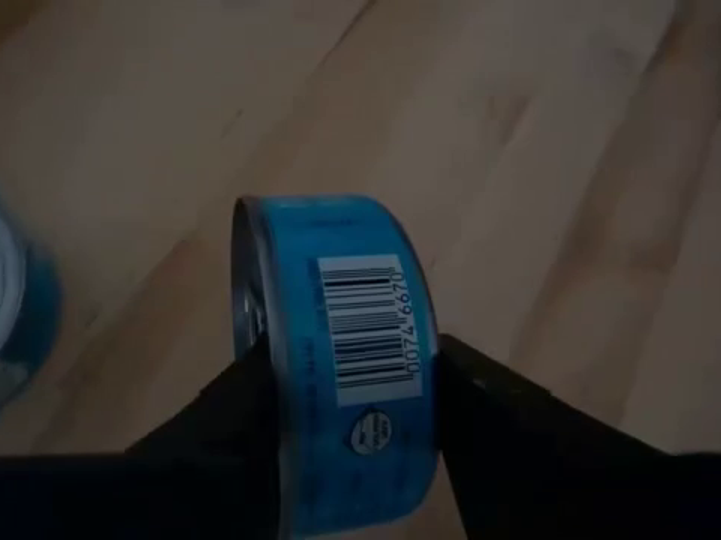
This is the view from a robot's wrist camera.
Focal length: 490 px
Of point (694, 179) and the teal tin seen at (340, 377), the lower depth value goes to the teal tin seen at (340, 377).
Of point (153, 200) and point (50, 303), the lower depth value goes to point (50, 303).
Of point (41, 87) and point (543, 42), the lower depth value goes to point (41, 87).
